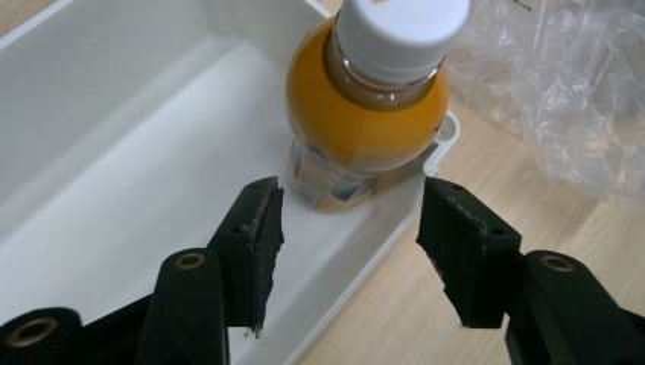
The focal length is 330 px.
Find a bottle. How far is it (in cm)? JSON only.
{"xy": [368, 82], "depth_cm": 9.0}
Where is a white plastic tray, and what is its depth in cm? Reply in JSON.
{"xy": [143, 126], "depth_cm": 23.4}
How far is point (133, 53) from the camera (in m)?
0.214
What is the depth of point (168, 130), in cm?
23.5
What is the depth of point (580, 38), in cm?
19.7
